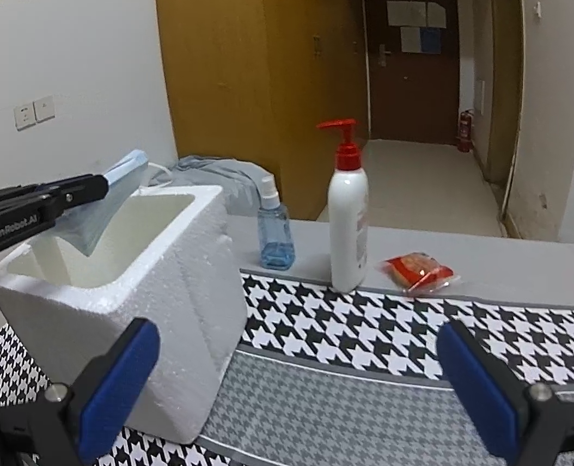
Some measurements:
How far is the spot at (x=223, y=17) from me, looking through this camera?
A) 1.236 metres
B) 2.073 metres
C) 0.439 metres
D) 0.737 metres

A

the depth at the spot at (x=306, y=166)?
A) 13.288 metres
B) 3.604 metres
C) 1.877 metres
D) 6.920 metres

C

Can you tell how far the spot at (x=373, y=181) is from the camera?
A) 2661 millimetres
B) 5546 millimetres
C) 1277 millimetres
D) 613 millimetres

A

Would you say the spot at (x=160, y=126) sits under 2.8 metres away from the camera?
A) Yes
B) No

A

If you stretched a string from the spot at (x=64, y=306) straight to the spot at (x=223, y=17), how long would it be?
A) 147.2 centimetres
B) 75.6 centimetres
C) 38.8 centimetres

A

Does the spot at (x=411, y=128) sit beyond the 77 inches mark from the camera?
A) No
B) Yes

B

